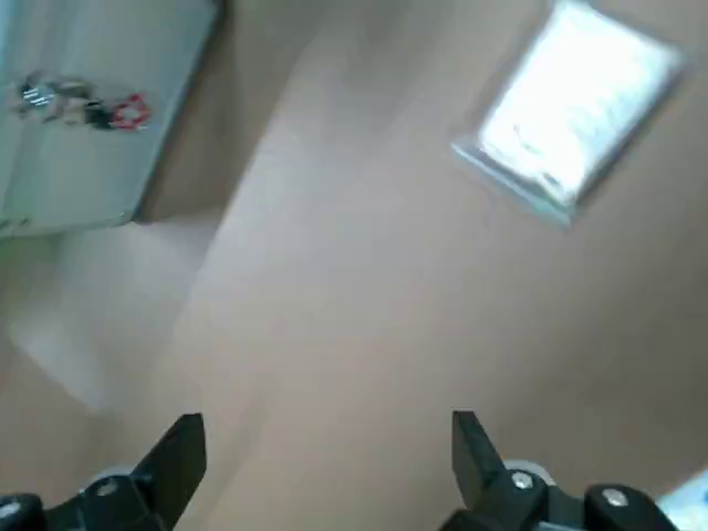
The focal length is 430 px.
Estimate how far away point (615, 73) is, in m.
0.258
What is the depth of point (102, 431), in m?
0.528
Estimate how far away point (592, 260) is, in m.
0.293
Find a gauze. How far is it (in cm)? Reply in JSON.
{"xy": [574, 97], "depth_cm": 26.7}
